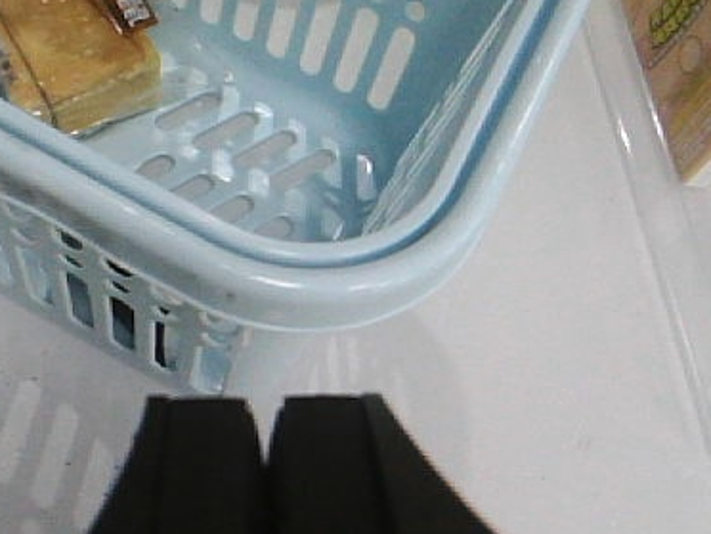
Input: How far does the spot at x=169, y=490 lie from the point of view of this shot (inches)? No need to be exact. Tell me briefly.
Output: It's about 4 inches away.
Input: Could you estimate how far the spot at x=627, y=291 is from the camera (inches)? No need to be exact. Tell me briefly.
Output: I'd say 19 inches.
Input: How far is the spot at x=318, y=441 from where the picture was taken (inches)? No need to be exact. Tell me briefly.
Output: About 4 inches.
